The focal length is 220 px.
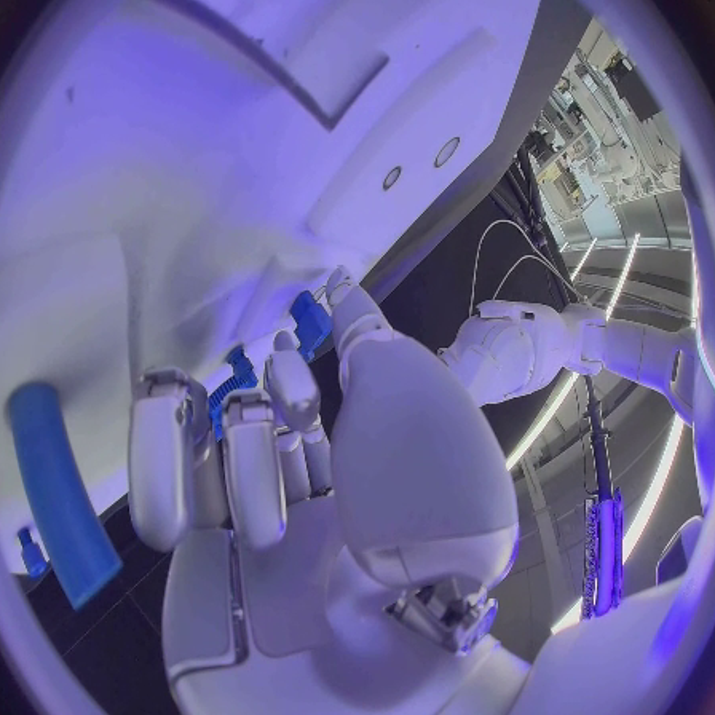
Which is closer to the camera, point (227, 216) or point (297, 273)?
point (227, 216)

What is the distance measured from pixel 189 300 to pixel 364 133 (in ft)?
0.274

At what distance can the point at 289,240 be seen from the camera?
8.9 cm

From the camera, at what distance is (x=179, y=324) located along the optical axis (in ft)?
0.234

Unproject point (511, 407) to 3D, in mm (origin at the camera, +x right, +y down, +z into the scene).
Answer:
(896, 226, 1059)

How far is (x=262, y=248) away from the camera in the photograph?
0.262ft

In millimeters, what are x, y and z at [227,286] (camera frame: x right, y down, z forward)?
(-55, -25, 81)

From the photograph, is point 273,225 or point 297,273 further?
point 297,273

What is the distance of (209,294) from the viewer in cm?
7.4

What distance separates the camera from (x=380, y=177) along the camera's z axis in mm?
90

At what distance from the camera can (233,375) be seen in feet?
0.532

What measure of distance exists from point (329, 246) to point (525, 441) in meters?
2.749

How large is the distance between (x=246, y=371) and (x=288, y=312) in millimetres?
44

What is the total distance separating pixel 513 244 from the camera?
1.892 ft

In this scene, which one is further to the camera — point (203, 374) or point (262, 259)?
point (203, 374)

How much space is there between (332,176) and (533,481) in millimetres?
3038

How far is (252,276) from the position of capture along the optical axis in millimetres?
90
